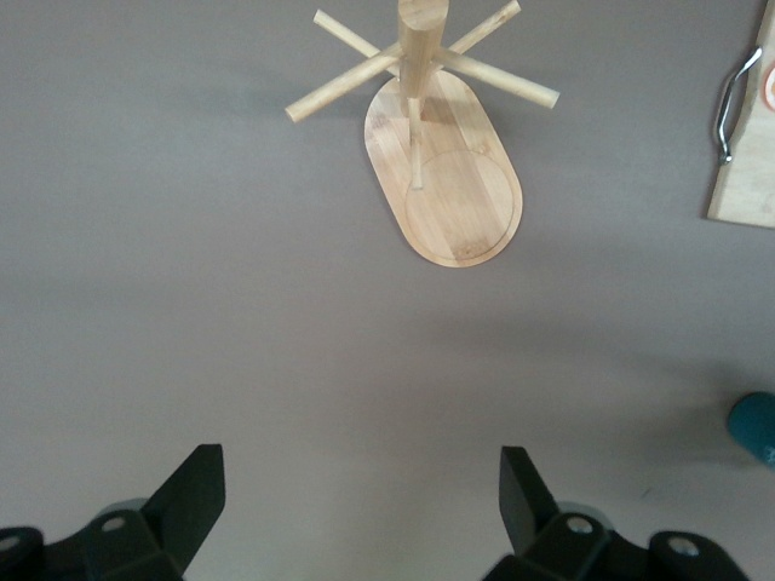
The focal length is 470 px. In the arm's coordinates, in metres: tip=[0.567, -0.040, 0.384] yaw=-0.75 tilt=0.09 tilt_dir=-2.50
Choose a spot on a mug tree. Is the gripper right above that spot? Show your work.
Mug tree: pixel (447, 182)
Going straight down, the gripper lands at: (388, 289)
Gap right in the image ≈ 0.066 m
Gap up in the image ≈ 0.119 m
Image right, in the arm's axes = (cos(yaw), sin(yaw)) = (cos(-0.75), sin(-0.75)) = (0.732, -0.682)
Image up, in the arm's axes = (-sin(yaw), cos(yaw)) = (0.682, 0.732)
Move = gap right × image right + gap up × image up = 0.066 × (0.732, -0.682) + 0.119 × (0.682, 0.732) = (0.129, 0.042) m
Target = tip + move = (0.567, -0.040) + (0.129, 0.042) = (0.696, 0.002) m
Distance to move = √(0.129² + 0.042²) = 0.136 m
Lined up (within 0.02 m)? 0.136 ≥ 0.02, so no
